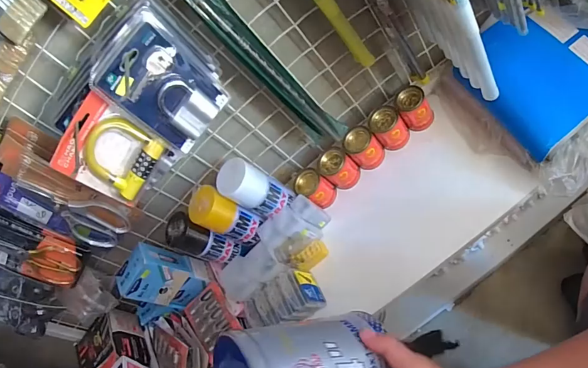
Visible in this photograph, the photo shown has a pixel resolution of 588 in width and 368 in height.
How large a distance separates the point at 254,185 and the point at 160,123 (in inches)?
8.72

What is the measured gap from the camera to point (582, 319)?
35.3 centimetres

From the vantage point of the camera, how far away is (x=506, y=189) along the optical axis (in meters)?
0.549

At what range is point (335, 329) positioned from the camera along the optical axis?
35.8 centimetres

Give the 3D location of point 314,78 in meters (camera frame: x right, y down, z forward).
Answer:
(0.028, -0.171, 0.617)

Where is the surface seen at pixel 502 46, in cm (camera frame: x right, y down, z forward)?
(32.9, -23.5, 54.0)

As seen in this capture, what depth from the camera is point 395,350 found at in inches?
13.24

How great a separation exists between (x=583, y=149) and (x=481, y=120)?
182mm

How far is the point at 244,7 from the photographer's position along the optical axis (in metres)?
0.511

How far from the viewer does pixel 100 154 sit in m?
0.425

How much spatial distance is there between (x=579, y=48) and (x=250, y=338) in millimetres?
635

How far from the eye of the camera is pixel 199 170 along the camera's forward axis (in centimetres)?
68.2

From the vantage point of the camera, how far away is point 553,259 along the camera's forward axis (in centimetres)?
74.3

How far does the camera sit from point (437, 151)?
646mm

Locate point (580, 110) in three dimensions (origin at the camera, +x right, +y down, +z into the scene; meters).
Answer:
(0.423, -0.121, 0.460)
